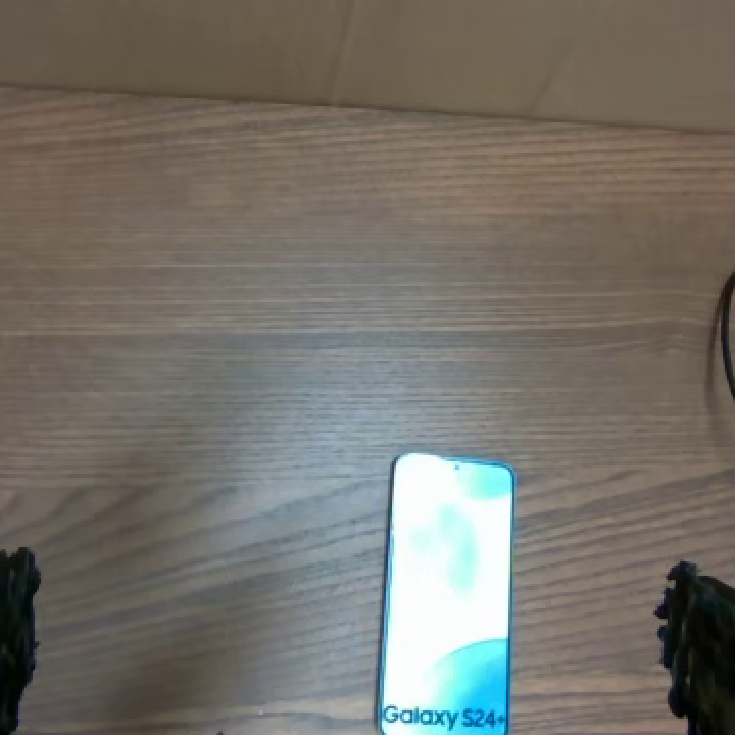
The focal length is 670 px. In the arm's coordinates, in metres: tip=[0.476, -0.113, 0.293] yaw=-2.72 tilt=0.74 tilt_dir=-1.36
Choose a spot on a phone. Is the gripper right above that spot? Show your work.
Phone: at (444, 682)
Spot straight below the gripper: (251, 561)
Offset right in the image: about 0.111 m
Offset up in the image: about -0.065 m
Image right, in the arm's axes = (cos(yaw), sin(yaw)) = (cos(-2.72), sin(-2.72)) = (-0.912, -0.409)
Image up, in the arm's axes = (-sin(yaw), cos(yaw)) = (0.409, -0.912)
Move = offset right * image right + offset up * image up = 0.111 * (-0.912, -0.409) + (-0.065) * (0.409, -0.912) = (-0.128, 0.014) m
New position = tip + move = (0.476, -0.113) + (-0.128, 0.014) = (0.348, -0.099) m
Length of the move = sqrt((-0.128)^2 + 0.014^2) = 0.129 m
Lined up (within 0.02 m)? 0.129 >= 0.02, so no
